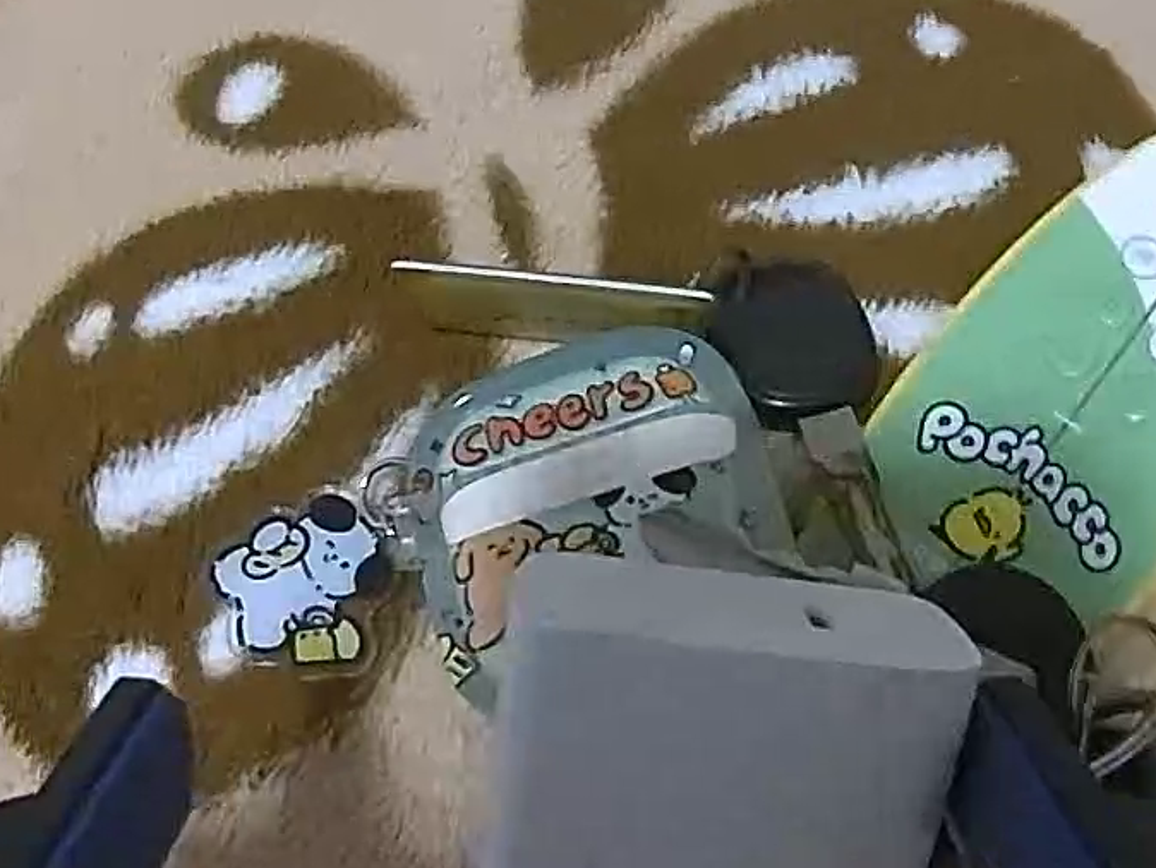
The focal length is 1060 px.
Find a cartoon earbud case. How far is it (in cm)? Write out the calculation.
Pixel: (578, 440)
Opposite edges: (421, 575), (752, 407)
Size in pixels = √((752 - 421)² + (575 - 407)²) = 371 px
Physical size ≈ 5.3 cm
Distance = focal length × physical size / size in pixels = 1060 × 5.3 / 371 = 15.1 cm
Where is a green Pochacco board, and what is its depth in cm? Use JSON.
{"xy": [1093, 402], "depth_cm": 15.5}
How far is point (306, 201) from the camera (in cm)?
21.0
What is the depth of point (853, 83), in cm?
20.2
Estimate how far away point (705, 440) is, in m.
0.147
